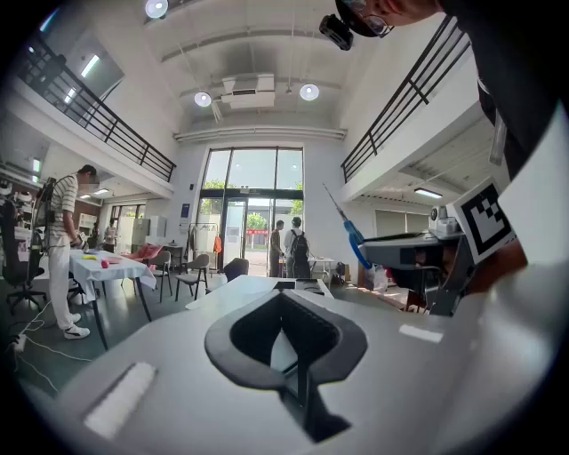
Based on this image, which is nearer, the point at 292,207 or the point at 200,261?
the point at 200,261

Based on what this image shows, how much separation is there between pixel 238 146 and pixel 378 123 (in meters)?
4.309

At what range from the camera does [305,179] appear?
158.07 inches

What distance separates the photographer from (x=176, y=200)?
368.1 cm

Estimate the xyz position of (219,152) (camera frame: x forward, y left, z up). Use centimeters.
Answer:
(429.4, 228.7, 266.2)

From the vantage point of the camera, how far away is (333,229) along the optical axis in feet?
12.646

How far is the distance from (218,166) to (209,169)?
1.112 ft

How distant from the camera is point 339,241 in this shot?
12.527 ft

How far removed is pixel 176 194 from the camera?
370.1cm

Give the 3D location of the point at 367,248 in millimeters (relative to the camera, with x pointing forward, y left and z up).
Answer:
(153, -109, -30)

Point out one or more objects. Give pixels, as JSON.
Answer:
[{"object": "scissors", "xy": [348, 231]}]

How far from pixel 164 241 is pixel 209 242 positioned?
1.597 m

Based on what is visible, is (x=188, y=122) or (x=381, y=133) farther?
(x=188, y=122)

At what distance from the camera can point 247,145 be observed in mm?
4294

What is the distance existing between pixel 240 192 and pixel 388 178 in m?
3.926

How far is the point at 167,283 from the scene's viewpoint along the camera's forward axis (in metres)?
2.176

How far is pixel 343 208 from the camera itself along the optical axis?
394.9 centimetres

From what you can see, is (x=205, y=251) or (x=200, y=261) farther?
(x=205, y=251)
